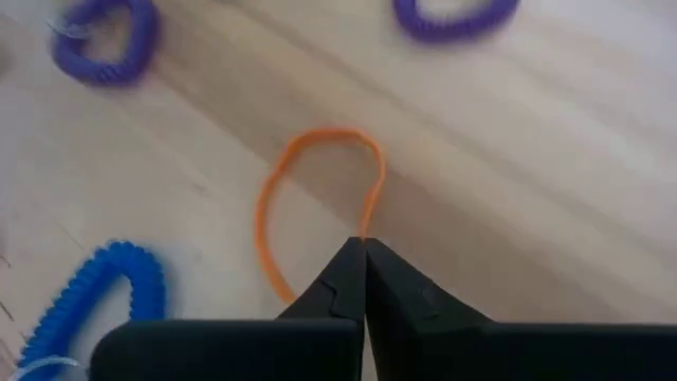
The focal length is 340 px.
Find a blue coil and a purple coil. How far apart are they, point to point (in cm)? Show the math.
Blue coil: pixel (125, 259), depth: about 11.7 cm
Purple coil: pixel (431, 31), depth: about 13.8 cm
Difference across the image: about 14.1 cm
Depth difference = 13.8 - 11.7 = 2.1 cm
Straight-line distance = sqrt(difference across the image^2 + depth difference^2) = sqrt(14.1^2 + 2.1^2) = 14.3 cm
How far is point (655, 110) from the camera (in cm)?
12.2
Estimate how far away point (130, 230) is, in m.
0.128
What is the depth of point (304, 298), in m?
0.066
